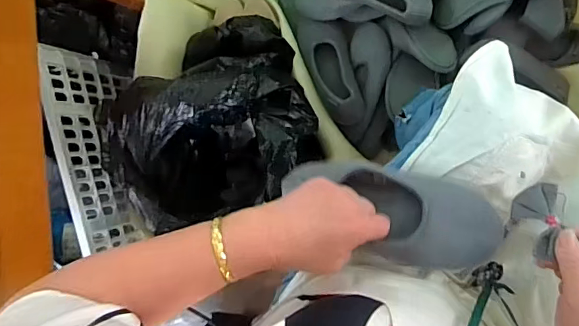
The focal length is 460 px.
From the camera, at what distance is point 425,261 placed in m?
0.473

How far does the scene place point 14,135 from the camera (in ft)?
1.993

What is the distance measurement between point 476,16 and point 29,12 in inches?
27.09

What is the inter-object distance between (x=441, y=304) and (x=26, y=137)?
0.529 m

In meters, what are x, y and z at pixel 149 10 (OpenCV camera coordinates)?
(-0.252, -0.283, 0.892)

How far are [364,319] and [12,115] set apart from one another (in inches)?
19.21

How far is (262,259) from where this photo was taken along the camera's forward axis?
1.422ft

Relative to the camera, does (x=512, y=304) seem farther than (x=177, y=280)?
Yes

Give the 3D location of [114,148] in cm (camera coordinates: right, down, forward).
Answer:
(-30.1, -2.8, 88.1)

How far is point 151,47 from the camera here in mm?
918

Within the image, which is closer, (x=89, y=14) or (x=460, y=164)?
(x=460, y=164)

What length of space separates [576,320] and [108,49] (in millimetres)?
980

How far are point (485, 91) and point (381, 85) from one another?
0.380 metres

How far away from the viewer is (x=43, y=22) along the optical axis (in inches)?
40.24

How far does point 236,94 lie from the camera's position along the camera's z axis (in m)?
0.778

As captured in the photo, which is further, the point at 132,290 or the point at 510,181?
the point at 510,181

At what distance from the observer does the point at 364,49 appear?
879 mm

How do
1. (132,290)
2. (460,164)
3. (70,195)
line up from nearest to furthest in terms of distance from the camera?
(132,290) < (460,164) < (70,195)

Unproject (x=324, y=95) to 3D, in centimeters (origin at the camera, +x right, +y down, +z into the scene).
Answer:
(7.1, -13.0, 88.8)

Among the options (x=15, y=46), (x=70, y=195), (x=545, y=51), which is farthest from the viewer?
(x=70, y=195)

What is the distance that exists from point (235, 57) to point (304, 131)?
0.197m

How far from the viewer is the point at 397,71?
0.858 metres

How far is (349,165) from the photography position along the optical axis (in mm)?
517
